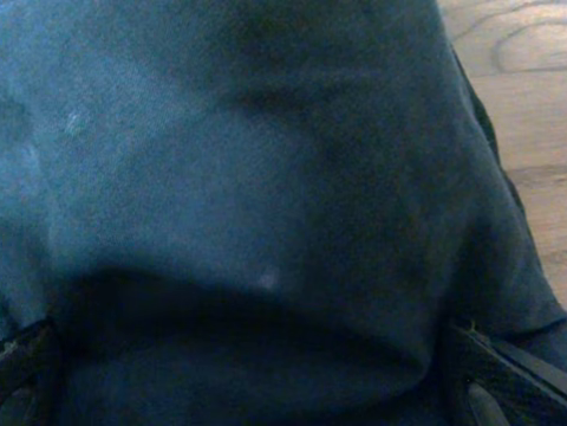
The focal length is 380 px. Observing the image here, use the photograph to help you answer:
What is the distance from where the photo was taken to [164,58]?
8.4 centimetres

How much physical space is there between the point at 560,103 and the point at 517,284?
85 mm

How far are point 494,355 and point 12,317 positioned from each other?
0.118 m

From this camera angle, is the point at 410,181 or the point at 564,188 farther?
the point at 564,188

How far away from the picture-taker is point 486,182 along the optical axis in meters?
0.103

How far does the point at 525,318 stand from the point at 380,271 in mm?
44

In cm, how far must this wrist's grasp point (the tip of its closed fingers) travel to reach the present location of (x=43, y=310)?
5.6

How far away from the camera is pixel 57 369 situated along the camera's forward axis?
91 mm

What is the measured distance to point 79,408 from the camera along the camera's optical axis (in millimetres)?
89

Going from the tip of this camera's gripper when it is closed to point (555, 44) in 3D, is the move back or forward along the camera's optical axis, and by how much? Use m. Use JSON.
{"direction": "forward", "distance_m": 0.064}

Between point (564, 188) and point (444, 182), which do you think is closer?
point (444, 182)

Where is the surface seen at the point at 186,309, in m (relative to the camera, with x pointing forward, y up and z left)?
(0.091, -0.023, 0.024)

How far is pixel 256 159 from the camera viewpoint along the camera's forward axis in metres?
0.084

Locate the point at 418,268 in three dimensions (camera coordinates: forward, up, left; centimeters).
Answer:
(9.6, -1.3, -3.2)

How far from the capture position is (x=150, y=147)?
88 mm

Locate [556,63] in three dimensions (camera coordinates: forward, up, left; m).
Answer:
(0.156, 0.057, -0.104)

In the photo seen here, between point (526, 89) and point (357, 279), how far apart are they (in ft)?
0.367

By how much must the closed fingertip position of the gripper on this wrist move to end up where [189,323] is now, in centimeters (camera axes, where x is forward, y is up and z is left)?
(-0.3, 0.8, 1.3)

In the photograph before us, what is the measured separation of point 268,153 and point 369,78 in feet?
0.099

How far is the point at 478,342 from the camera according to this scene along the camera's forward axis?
0.084 meters

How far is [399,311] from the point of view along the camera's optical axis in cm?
9.4

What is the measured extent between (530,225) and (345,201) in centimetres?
8.0

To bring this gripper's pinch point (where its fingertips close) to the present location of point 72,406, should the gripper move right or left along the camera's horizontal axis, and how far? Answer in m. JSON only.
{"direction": "left", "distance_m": 0.042}

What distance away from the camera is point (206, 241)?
8.6 cm

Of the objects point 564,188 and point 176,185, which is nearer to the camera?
point 176,185
